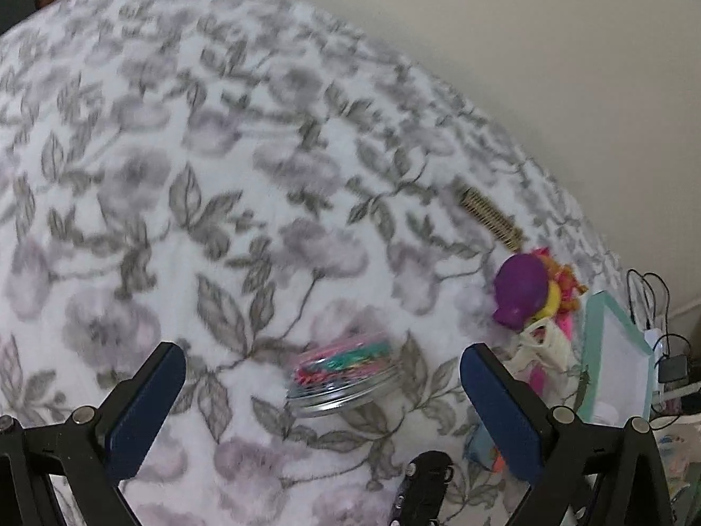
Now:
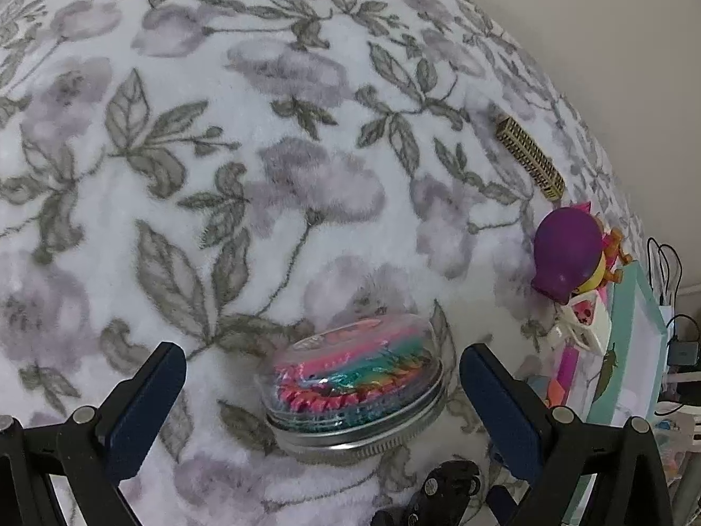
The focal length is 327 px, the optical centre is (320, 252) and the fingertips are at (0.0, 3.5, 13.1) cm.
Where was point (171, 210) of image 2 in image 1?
[221, 268]
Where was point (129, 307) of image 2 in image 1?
[191, 331]
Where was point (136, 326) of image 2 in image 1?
[196, 344]
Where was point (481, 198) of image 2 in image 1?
[445, 255]
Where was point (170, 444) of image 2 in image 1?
[213, 429]
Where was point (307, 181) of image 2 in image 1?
[312, 249]
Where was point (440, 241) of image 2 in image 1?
[410, 289]
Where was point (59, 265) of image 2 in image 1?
[137, 300]
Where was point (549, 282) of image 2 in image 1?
[506, 315]
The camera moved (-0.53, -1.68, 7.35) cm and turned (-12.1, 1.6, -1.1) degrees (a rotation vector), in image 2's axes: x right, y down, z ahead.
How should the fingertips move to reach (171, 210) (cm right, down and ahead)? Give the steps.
In image 1: (221, 268)
Lens distortion: too large to triangulate
Estimated depth ≈ 14.0 cm
Right of the camera ≈ -6.9 cm
Down from the camera ≈ -1.9 cm
From the fingertips = (right, down, depth) - fingertips = (-6.9, -1.9, 14.0) - (0.0, 3.5, 13.1) = (-6.9, -5.4, 0.9) cm
If I closed now, would that point be between the fingertips? no
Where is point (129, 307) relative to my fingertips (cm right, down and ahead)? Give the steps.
In image 1: (191, 331)
Lens distortion: too large to triangulate
Estimated depth ≈ 12.5 cm
Right of the camera ≈ -8.5 cm
Down from the camera ≈ 2.5 cm
From the fingertips = (right, down, depth) - fingertips = (-8.5, 2.5, 12.5) - (0.0, 3.5, 13.1) = (-8.5, -1.0, -0.6) cm
If I closed now, would that point be between the fingertips? no
